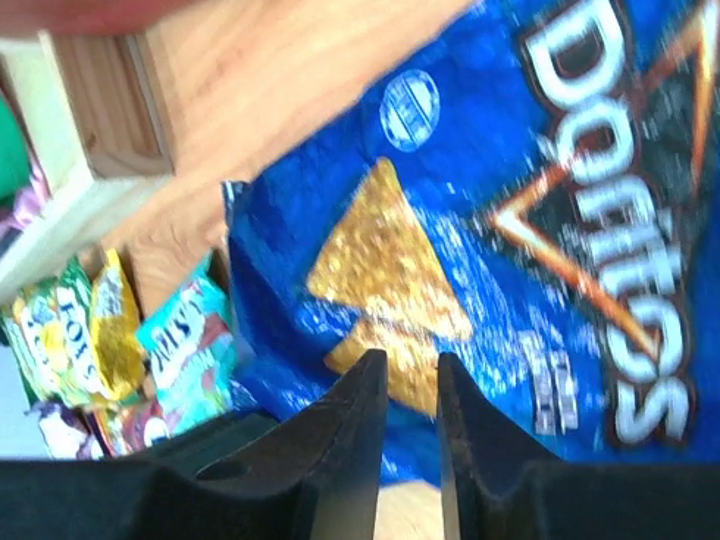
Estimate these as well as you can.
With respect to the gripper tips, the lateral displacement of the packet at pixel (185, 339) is 0.153 m left.
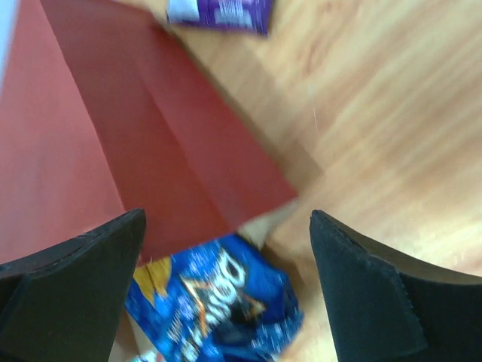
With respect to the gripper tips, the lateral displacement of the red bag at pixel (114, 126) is 0.071 m left.
